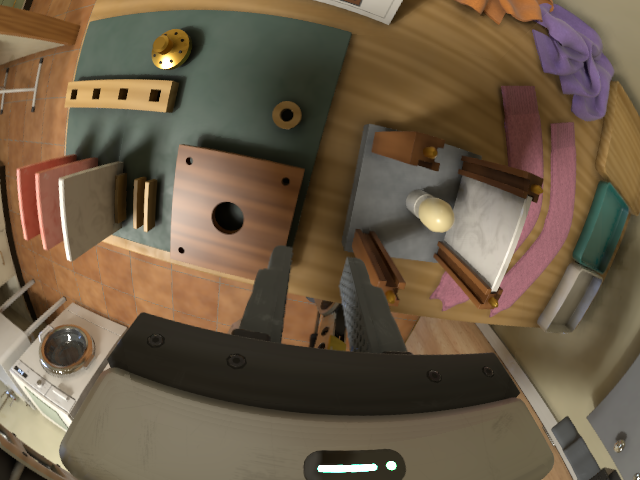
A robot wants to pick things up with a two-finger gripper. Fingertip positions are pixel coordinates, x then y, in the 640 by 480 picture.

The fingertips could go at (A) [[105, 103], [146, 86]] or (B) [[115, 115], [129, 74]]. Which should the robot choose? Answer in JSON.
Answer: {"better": "B", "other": "too_narrow"}

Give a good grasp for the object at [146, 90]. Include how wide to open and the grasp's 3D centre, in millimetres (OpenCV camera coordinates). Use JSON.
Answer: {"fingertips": [[111, 115], [119, 73]], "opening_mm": 61, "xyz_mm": [-280, -199, 243]}

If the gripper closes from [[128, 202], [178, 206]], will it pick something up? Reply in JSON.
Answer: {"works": false, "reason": "blocked"}

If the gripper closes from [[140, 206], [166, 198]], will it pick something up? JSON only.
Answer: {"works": false, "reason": "blocked"}

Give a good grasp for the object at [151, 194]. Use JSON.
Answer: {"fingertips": [[151, 233], [154, 172]]}

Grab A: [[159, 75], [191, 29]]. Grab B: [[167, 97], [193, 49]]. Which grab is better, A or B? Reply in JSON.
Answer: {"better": "A", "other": "slips"}

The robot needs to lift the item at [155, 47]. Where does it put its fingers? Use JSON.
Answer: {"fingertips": [[149, 66], [196, 34]]}

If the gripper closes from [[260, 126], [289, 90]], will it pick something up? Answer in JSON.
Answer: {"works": false, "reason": "slips"}

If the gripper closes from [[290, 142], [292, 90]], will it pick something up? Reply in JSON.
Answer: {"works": true}

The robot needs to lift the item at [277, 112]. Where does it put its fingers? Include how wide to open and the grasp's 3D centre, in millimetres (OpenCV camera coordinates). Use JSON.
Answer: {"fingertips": [[271, 133], [303, 99]], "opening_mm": 54, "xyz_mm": [-37, -142, 278]}

